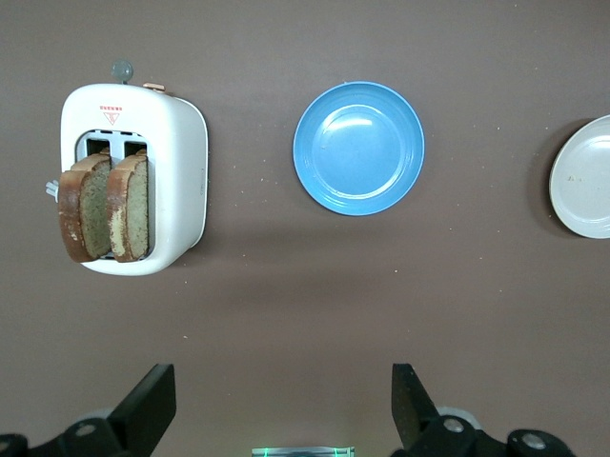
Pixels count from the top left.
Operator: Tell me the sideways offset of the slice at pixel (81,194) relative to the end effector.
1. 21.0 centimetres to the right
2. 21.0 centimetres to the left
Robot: 2
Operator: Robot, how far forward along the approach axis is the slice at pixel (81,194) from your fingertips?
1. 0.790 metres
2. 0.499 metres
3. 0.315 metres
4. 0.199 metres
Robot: 4
